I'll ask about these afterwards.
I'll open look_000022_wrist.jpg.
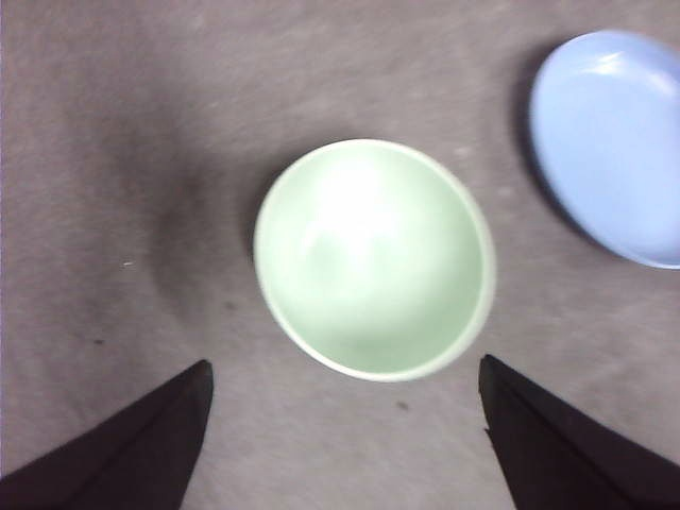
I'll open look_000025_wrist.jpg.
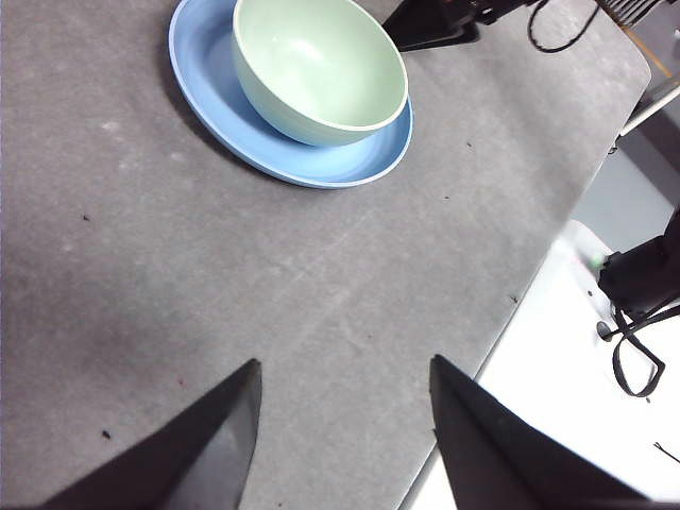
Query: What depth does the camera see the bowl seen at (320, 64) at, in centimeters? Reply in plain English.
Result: The bowl seen at (320, 64) sits 42.2 centimetres from the camera.
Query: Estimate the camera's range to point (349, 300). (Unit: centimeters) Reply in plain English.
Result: The range from the camera to point (349, 300) is 34.1 centimetres.
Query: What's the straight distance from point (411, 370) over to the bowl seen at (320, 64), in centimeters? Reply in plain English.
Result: The real-world distance between point (411, 370) and the bowl seen at (320, 64) is approximately 27.0 centimetres.
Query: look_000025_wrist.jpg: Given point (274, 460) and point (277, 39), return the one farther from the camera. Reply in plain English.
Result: Between point (274, 460) and point (277, 39), the object deeper in the scene is point (277, 39).
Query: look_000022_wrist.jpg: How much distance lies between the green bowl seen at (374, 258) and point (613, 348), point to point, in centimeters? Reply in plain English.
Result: Straight-line distance, the green bowl seen at (374, 258) to point (613, 348): 19.2 centimetres.
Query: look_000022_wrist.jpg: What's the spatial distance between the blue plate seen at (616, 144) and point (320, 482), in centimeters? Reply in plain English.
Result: The Euclidean distance from the blue plate seen at (616, 144) to point (320, 482) measures 34.4 centimetres.
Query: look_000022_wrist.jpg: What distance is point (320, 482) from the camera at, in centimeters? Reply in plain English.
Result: Point (320, 482) is at a depth of 28.4 centimetres.
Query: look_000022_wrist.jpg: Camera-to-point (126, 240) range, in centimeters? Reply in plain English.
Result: The distance from the camera to point (126, 240) comes out to 28.9 centimetres.
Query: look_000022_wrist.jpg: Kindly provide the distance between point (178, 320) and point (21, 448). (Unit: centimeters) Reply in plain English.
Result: The 3D distance between point (178, 320) and point (21, 448) comes to 10.0 centimetres.
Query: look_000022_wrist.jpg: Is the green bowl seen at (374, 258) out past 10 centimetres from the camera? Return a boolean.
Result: true
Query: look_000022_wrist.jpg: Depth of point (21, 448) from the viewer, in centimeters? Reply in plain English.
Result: Looking through the camera, point (21, 448) is about 25.2 centimetres away.
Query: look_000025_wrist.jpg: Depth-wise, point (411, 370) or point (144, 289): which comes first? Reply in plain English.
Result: Of point (411, 370) and point (144, 289), the shallower in depth is point (144, 289).
